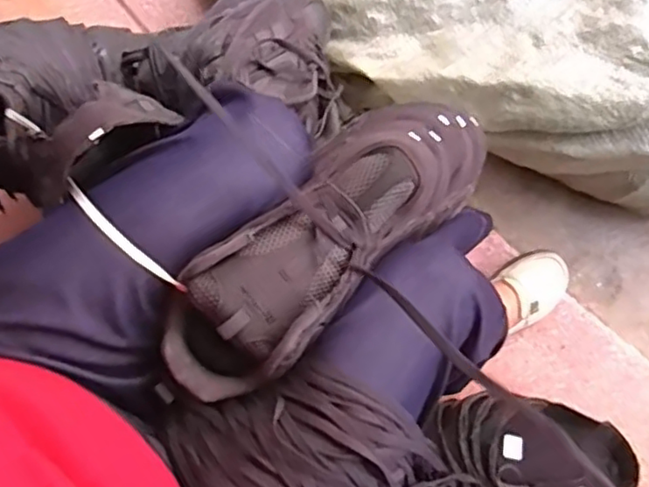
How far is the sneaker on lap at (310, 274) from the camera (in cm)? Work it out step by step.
Edges: (172, 376), (460, 112)
True size ~ 30.7 cm
Apparent size = sqrt((460 - 172)**2 + (376 - 112)**2) = 391 px
Focal length ~ 630 px
Depth = focal length * true size / apparent size = 630 * 30.7 / 391 = 49.5 cm
